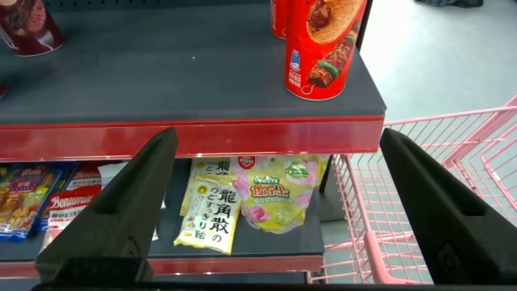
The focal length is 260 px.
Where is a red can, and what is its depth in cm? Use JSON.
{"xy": [321, 44], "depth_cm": 23.5}
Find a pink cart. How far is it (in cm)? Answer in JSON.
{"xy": [478, 139], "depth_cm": 60.6}
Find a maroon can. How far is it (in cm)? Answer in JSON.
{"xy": [28, 24], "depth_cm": 33.4}
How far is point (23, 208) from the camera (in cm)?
62.3
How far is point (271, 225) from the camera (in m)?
0.596
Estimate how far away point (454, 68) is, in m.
1.778
